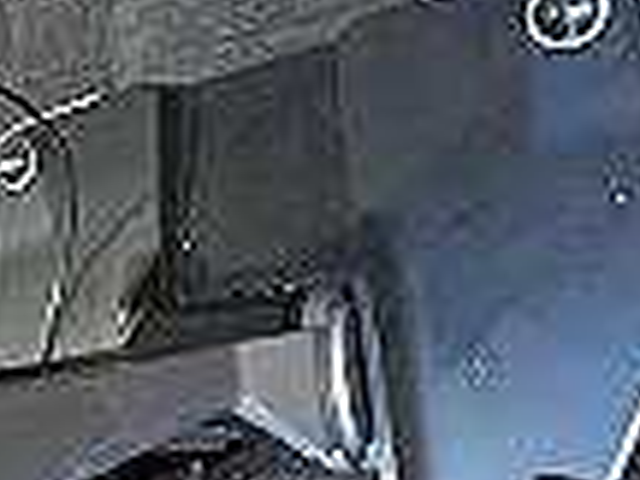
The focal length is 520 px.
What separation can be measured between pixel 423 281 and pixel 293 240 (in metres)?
0.13

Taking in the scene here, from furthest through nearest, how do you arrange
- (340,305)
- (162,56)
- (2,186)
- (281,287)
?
1. (162,56)
2. (2,186)
3. (281,287)
4. (340,305)

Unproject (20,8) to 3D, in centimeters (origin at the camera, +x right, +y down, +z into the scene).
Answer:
(-55.3, -42.8, 91.9)

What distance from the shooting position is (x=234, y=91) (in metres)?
0.54

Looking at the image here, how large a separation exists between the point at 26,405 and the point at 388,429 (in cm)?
27.5

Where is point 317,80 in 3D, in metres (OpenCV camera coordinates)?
(-0.004, -0.158, 0.514)

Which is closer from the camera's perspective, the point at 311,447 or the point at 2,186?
the point at 311,447

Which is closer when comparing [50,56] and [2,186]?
[2,186]

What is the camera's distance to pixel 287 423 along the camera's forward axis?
27.6 centimetres

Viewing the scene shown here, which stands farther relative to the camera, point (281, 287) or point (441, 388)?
point (281, 287)

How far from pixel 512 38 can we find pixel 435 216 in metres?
0.15

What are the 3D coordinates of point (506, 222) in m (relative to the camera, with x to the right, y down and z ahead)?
(0.138, -0.013, 0.394)

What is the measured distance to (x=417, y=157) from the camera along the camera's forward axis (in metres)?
0.43

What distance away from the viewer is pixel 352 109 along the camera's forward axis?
1.486 feet

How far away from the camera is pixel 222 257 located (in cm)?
48.5

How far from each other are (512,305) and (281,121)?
274mm

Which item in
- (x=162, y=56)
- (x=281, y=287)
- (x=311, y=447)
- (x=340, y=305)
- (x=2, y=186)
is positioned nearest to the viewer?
(x=311, y=447)

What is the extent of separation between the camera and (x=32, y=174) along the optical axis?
537 millimetres

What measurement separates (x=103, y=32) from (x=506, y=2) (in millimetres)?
699

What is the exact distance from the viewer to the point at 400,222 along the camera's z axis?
16.42 inches

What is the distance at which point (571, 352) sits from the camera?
36.4cm

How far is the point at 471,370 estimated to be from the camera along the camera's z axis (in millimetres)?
379

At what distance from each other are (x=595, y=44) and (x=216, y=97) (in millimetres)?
348
